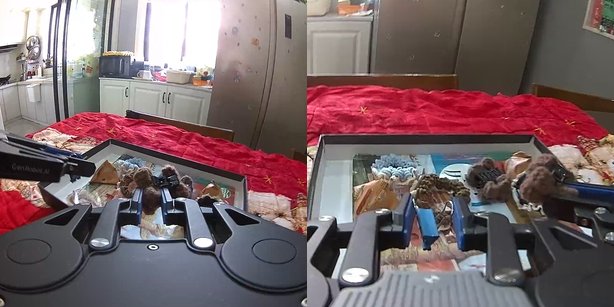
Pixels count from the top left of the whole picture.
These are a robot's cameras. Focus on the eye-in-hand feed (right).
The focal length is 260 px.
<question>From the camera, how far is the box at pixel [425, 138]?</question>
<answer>353 mm</answer>
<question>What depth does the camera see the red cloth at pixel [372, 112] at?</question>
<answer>437 mm</answer>
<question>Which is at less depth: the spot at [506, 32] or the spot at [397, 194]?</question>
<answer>The spot at [397, 194]</answer>
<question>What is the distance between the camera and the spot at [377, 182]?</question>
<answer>237 mm</answer>
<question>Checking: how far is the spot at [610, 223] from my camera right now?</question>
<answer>134 mm</answer>
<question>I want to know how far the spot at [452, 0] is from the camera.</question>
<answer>1176 mm</answer>
